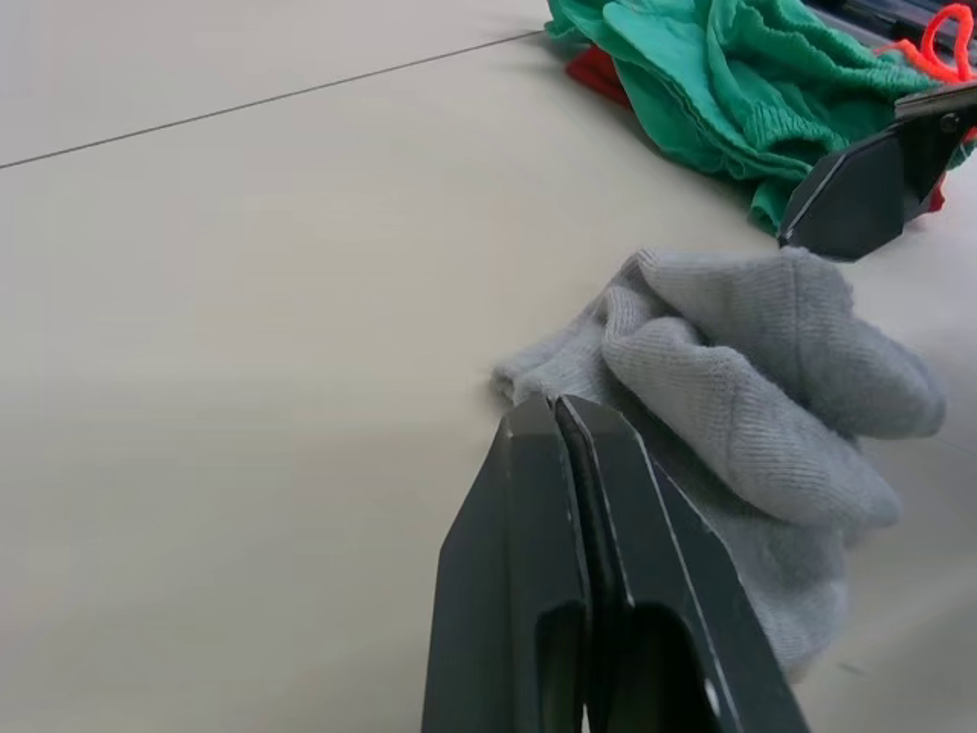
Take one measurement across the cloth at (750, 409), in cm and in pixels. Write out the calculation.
True span ≈ 8.6 cm
Edges: (615, 278), (872, 528)
Span in pixels = √((872 − 615)² + (528 − 278)²) = 359 px
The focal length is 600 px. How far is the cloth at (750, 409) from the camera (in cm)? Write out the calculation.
Depth = focal length × true span ÷ span in pixels = 600 × 8.6 ÷ 359 = 14.4 cm
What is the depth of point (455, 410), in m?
0.160
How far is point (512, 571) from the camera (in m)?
0.059
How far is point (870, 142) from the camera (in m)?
0.173
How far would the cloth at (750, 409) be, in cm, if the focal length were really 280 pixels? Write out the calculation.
Depth = focal length × true span ÷ span in pixels = 280 × 8.6 ÷ 359 = 6.7 cm
